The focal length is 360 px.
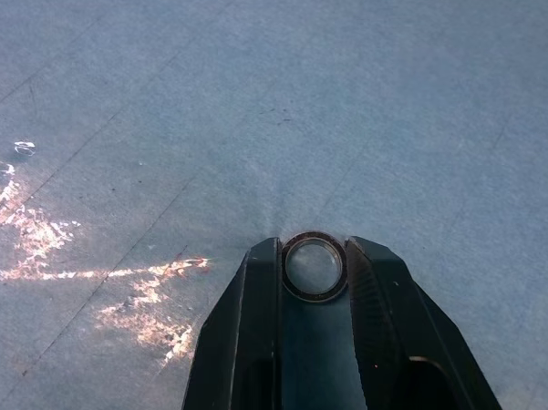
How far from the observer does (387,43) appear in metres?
0.156

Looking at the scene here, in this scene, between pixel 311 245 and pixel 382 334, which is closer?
pixel 382 334

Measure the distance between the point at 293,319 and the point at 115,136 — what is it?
0.086 meters

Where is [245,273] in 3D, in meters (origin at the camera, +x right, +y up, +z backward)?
(-0.006, -0.015, -0.076)

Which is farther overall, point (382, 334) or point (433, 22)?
point (433, 22)

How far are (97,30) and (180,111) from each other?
5.4 cm

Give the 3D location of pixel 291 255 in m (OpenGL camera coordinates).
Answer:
(0.005, -0.015, -0.109)

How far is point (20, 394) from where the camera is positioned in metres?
0.087

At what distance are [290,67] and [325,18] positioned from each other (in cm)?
3.5

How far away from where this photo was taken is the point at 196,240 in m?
0.108

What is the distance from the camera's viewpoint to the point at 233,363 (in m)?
0.060

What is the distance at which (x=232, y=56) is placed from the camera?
0.144m

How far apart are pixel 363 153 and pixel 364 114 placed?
0.058 ft

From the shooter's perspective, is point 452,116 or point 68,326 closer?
point 68,326

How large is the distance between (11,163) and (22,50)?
1.97 inches

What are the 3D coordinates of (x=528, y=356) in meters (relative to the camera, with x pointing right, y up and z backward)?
(0.072, -0.043, -0.101)

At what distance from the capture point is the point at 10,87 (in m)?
0.129

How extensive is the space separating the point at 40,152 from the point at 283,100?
86 mm

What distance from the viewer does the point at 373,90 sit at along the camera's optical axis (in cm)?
14.1

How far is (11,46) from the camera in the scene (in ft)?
0.447

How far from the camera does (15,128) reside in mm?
123

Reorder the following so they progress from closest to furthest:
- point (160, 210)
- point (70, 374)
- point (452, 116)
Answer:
point (70, 374), point (160, 210), point (452, 116)

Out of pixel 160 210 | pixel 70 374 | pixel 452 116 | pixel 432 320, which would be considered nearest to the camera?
pixel 432 320
